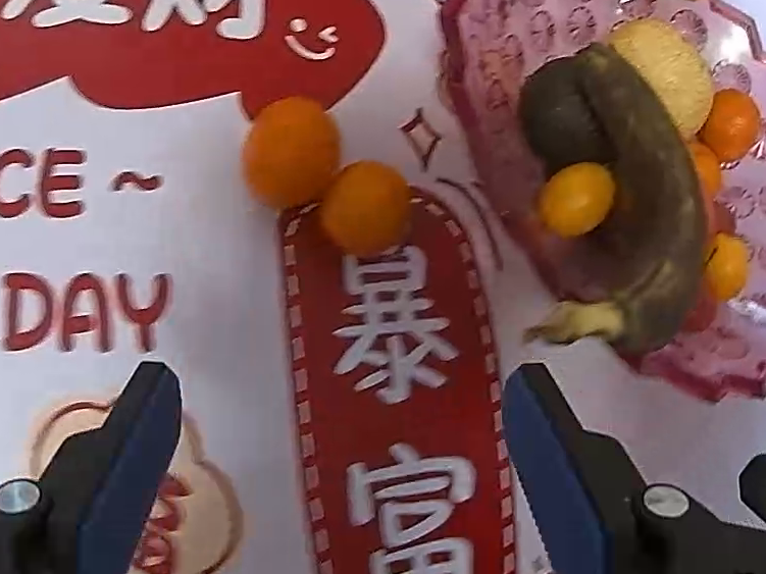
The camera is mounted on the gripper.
Operator: Which way, left or right, should the pale yellow fruit at (646, 43) be dragged across the image to reach the smooth yellow-orange fruit at (289, 154)?
Robot: Left
Operator: Is the smooth yellow-orange fruit at (289, 154) too wide for the fingers, given they open to 2 centimetres? (yes/no)
Robot: Yes
Operator: Compared to the pale yellow fruit at (646, 43), is the smooth yellow-orange fruit at (289, 154) down or up on screen?
Robot: Down
